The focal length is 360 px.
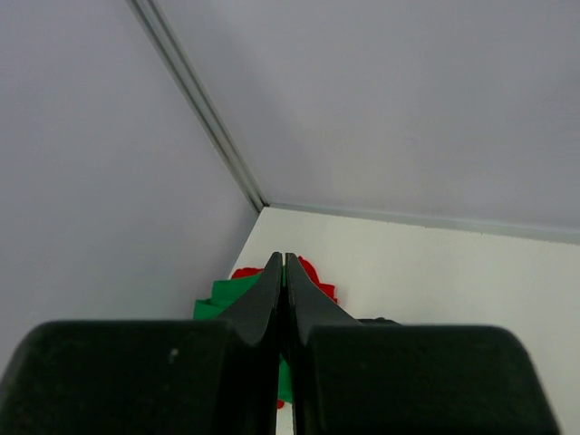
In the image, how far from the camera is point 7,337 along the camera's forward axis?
1.413ft

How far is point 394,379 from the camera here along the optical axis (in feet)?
0.10

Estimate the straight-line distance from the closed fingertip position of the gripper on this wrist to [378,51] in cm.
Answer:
41.7

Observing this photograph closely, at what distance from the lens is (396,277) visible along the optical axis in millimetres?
643

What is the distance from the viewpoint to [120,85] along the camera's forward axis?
52.2 centimetres

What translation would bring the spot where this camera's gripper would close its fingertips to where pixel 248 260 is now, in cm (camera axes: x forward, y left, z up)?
(62.4, 8.8, -7.1)

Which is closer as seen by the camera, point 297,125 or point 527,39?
point 527,39

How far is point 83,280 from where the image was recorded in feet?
1.67

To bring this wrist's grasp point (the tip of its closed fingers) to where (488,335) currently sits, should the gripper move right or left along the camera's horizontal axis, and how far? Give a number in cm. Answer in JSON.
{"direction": "right", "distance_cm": 2.3}

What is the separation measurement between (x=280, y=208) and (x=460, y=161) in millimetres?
413

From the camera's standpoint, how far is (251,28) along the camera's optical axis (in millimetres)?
509

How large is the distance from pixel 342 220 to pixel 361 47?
370 millimetres

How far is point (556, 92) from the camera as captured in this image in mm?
426

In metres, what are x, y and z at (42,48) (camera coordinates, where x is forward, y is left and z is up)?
(0.428, 0.303, 0.208)

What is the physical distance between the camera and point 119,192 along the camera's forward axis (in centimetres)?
54.3

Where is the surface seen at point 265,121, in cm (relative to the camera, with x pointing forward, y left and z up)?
(65.4, 4.6, 18.0)

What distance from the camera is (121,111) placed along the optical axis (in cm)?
53.0

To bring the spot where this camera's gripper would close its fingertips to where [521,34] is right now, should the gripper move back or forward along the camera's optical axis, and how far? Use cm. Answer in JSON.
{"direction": "forward", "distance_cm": 24.3}

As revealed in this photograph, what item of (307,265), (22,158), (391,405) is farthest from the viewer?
(307,265)

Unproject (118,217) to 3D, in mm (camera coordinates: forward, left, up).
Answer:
(547, 266, 4)

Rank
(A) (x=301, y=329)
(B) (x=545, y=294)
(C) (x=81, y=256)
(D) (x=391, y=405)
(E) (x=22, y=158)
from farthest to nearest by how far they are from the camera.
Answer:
(B) (x=545, y=294)
(C) (x=81, y=256)
(E) (x=22, y=158)
(A) (x=301, y=329)
(D) (x=391, y=405)

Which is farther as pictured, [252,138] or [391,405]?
[252,138]

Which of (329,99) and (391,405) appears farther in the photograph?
(329,99)

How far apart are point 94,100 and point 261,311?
520 mm

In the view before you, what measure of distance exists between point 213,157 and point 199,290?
27.4 centimetres

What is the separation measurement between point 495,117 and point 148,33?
0.53 m

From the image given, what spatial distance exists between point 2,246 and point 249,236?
0.47 m
